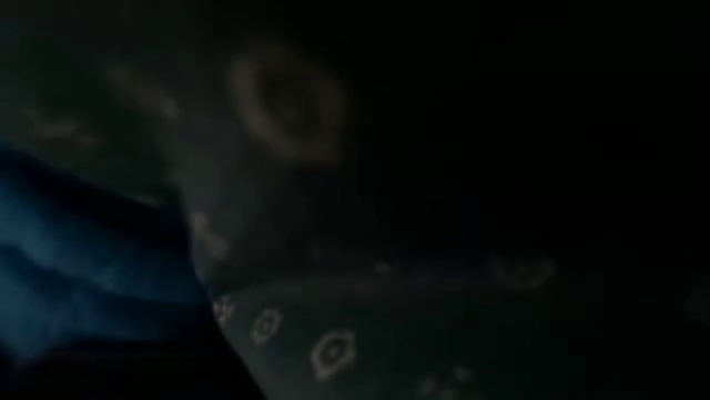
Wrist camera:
Query: How much more depth does the spot at <9, 269> have than the spot at <429, 277>? Report lengths in mm. No need to be exact.
Result: 29
Query: Is the separation between the spot at <44, 240> and the camera under 60 millimetres?
Result: No
Query: I'm trying to tell which is farther from the camera, the spot at <73, 270> or the spot at <353, 342>.
Result: spot at <73, 270>
Query: Compute the depth of the spot at <33, 251> in camera coordinates. Report lengths in mm. No need to be exact.
Result: 106
Query: What's the camera depth reading for the spot at <104, 273>? Report lengths in mm. No need to be exact.
Result: 105
Query: Find the real distance, not the image one, between the spot at <73, 270> and the spot at <353, 342>. Report lengths in mm. No need to be exact.
Result: 90
